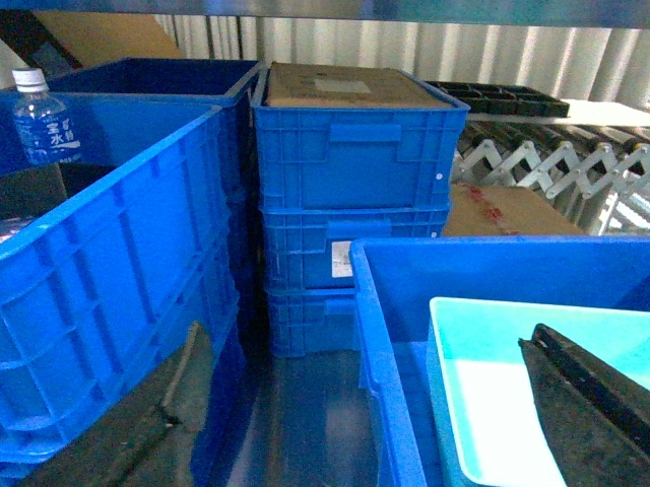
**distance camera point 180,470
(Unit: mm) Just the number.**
79

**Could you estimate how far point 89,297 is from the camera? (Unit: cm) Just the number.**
30.3

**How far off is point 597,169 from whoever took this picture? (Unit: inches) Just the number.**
46.3

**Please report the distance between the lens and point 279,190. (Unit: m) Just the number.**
0.624

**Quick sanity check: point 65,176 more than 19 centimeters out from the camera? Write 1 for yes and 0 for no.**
1

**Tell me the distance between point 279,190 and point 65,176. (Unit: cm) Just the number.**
28.3

